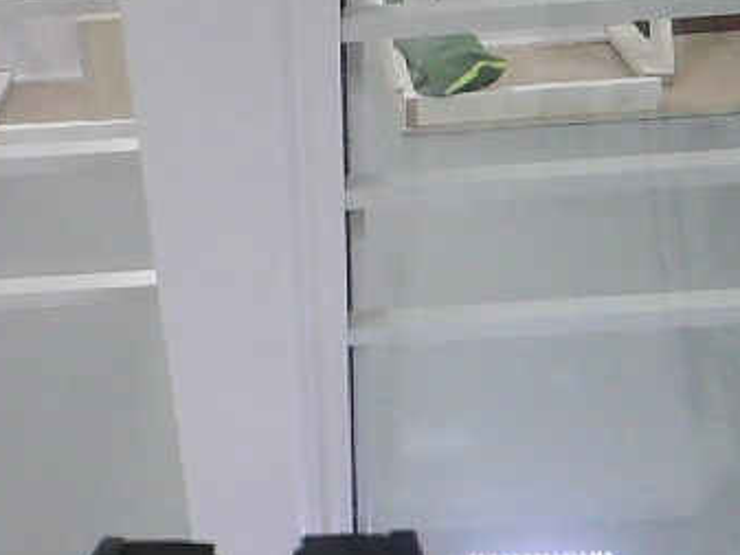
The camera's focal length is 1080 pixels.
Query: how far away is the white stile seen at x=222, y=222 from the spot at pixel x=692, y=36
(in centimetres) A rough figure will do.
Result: 19
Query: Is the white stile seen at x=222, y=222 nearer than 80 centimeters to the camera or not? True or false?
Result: true
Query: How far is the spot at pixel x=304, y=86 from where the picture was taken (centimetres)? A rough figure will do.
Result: 40
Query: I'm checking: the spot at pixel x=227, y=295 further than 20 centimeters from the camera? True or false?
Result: true
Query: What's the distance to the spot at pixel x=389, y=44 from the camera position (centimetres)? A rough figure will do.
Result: 41
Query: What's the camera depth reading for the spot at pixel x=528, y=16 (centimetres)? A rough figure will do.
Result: 42
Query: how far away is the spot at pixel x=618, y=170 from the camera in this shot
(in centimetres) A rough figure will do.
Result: 45
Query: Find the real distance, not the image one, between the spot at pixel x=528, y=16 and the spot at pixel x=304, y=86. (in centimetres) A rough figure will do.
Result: 9
